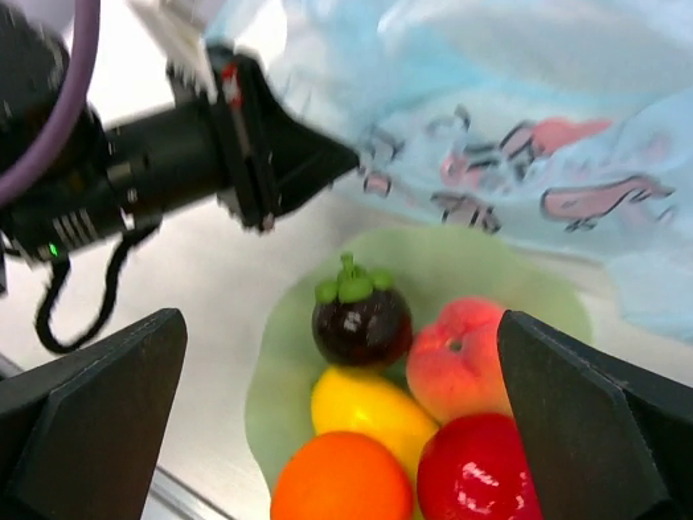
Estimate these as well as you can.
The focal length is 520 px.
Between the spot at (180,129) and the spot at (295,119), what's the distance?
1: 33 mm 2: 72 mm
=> 2
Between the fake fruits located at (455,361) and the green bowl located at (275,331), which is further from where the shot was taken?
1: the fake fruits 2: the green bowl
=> 2
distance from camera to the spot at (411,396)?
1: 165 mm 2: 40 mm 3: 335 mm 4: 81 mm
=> 3
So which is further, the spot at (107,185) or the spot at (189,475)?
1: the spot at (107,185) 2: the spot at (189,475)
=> 2
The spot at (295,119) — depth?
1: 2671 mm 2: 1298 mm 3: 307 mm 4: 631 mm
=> 3
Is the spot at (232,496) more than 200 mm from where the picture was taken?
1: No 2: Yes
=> 2
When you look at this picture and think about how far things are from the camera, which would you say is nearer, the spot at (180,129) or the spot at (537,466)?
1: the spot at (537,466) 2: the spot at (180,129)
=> 1
